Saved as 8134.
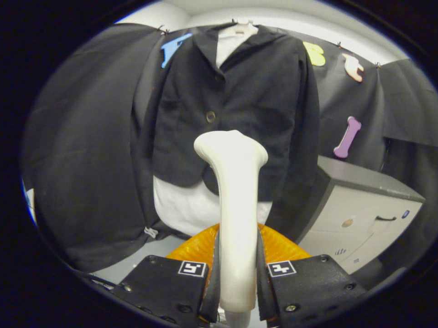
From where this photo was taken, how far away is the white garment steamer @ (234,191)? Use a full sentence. From the viewpoint of this photo, the white garment steamer @ (234,191) is 13.2 cm away.
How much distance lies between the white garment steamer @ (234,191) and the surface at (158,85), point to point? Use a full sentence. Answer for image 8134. Measured in 3D, the distance from the white garment steamer @ (234,191) to the surface at (158,85) is 41.7 cm.
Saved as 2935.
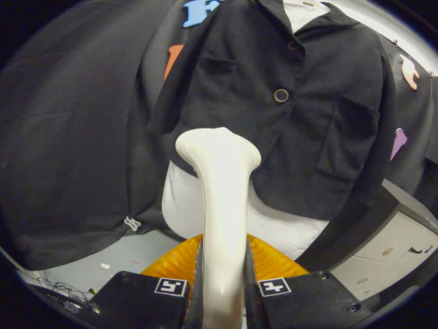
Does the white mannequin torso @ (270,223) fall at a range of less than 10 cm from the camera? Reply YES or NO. NO
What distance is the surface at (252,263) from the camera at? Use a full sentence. The camera is separated from the surface at (252,263) by 9.0 cm.
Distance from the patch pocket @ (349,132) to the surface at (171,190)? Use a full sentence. The straight-line distance between the surface at (171,190) and the patch pocket @ (349,132) is 33.8 cm.
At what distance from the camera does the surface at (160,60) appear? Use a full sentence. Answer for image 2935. Seen from the camera, the surface at (160,60) lies at a depth of 64.2 cm.
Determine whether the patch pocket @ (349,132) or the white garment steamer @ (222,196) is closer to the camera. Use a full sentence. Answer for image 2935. From the camera's viewpoint, the closer of the patch pocket @ (349,132) and the white garment steamer @ (222,196) is the white garment steamer.
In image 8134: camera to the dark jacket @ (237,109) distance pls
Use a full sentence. The dark jacket @ (237,109) sits 30.0 cm from the camera.
